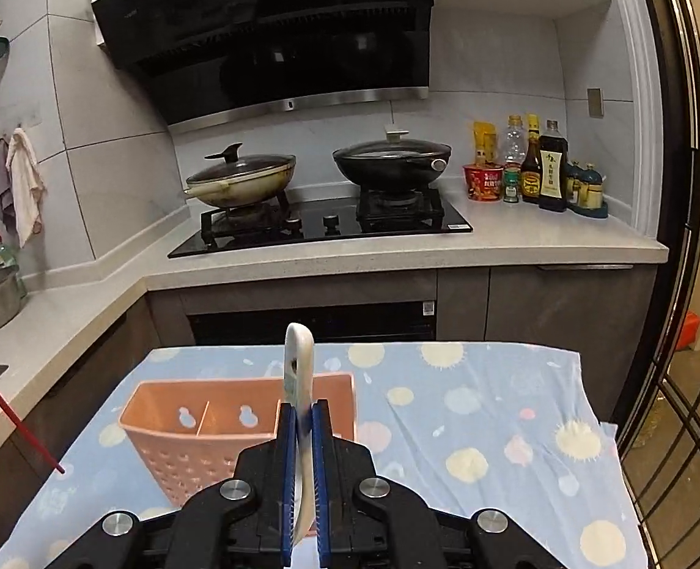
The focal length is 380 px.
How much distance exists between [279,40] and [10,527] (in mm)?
1309

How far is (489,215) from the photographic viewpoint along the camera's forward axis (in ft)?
3.185

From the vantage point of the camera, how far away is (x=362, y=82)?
108.2 cm

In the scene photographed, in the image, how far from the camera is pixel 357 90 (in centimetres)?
110.6

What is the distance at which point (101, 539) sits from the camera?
1.80 inches

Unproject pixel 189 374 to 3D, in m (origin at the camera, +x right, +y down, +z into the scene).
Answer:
(-0.242, 0.134, 0.528)

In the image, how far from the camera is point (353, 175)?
0.984 m

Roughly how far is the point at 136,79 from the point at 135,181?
36.4cm

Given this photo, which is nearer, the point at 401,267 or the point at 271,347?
the point at 271,347

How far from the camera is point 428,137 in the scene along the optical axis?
3.990 ft

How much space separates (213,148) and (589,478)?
1.386 m

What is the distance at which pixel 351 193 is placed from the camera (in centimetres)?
128.2

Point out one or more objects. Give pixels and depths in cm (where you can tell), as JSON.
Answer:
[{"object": "pink perforated caddy", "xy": [205, 431]}, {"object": "stove", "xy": [324, 219], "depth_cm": 91.1}, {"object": "blue spotted cloth", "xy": [486, 437], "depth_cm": 38.8}, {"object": "white spoon", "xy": [298, 375]}]

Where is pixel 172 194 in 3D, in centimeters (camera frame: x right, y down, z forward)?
(-62.3, -33.7, 123.0)

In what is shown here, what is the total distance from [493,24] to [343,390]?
4.428 ft

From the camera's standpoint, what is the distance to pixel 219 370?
0.532 meters

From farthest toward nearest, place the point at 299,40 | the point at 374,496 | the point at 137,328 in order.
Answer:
the point at 299,40 → the point at 137,328 → the point at 374,496

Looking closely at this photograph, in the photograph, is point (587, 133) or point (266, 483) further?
point (587, 133)
